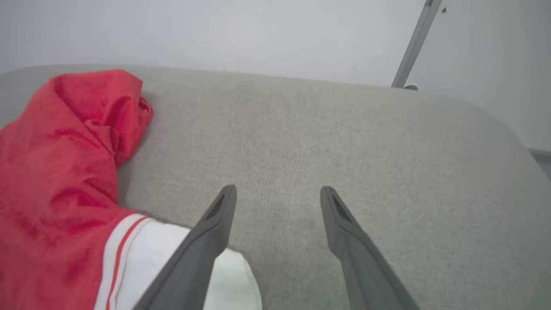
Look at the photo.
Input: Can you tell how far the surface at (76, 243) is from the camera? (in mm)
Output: Its depth is about 159 millimeters.
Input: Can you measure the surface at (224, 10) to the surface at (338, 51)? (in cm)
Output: Just about 28.6 centimeters.
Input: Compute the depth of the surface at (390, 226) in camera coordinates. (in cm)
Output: Approximately 20.1 centimeters.
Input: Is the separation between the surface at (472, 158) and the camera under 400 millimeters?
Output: yes
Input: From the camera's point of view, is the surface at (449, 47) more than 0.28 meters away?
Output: yes
